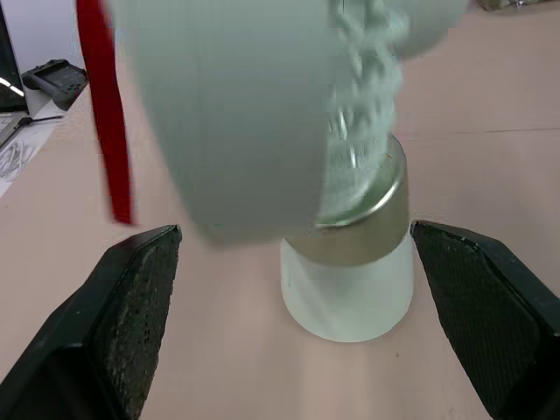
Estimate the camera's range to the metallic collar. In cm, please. 12.7 cm
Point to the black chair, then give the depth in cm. not in frame
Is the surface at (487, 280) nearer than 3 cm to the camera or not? no
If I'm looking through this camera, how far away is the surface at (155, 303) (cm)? 7.9 cm
